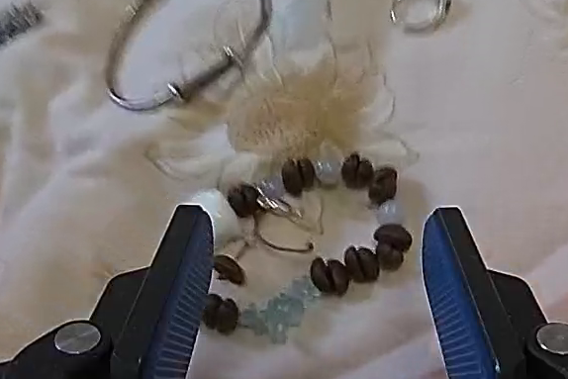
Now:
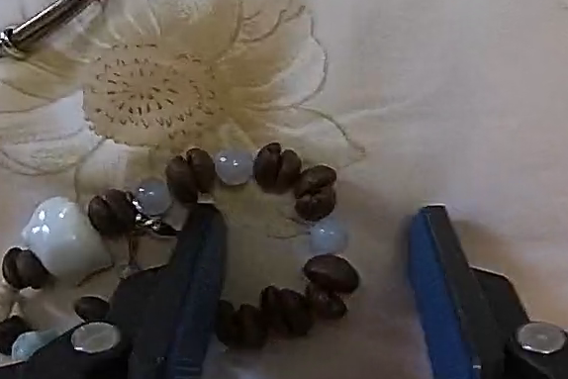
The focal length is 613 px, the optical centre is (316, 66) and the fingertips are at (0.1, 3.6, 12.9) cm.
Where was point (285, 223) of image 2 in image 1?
[362, 208]
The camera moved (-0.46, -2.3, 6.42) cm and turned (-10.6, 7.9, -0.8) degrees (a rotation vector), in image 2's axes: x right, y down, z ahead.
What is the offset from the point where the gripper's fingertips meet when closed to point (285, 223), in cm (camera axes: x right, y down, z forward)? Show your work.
In image 1: (362, 208)
Lens distortion: small
Corrected for the turn = (362, 208) rotated by (10.6, -7.9, 0.8) degrees = (276, 92)
Disparity in y = 92 - 223 = -131 px
Pixels from centre = 92 - 66 = 26 px
Depth = (focal length * move down - pixels from centre * move ahead) / disparity = (613 * (-2.3) - 26 * 6.42) / (-131) = (-1409.9 - 166.92) / (-131) = -1576.82 / (-131) = 12.0 cm
Right of the camera = (x - centre x) * depth / focal length = (285 - 316) * 12.0 / 613 = -0.6 cm
Down from the camera = (y - centre y) * depth / focal length = (223 - 66) * 12.0 / 613 = 3.1 cm
Offset = (right, down, depth) - fingertips = (-0.6, 3.1, 12.0) - (0.1, 3.6, 12.9) = (-0.7, -0.5, -0.9) cm
Between the fingers? yes
